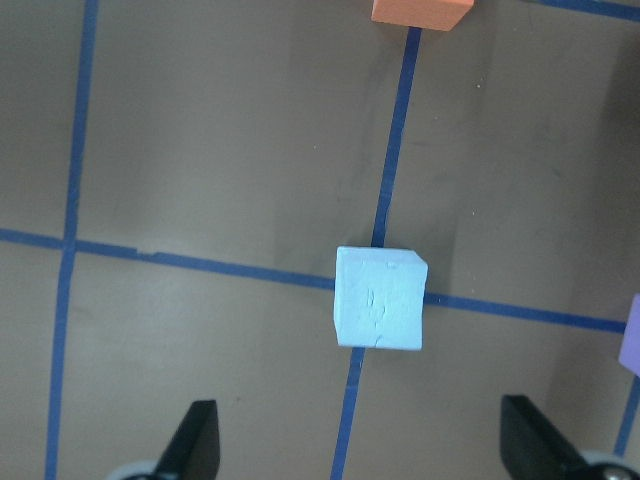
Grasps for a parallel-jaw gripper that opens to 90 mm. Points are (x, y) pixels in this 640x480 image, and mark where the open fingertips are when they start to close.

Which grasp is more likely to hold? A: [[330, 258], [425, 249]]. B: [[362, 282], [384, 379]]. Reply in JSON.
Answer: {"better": "A", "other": "finger_hits_object"}

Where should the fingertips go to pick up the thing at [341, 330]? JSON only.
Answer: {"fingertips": [[319, 291], [428, 296]]}

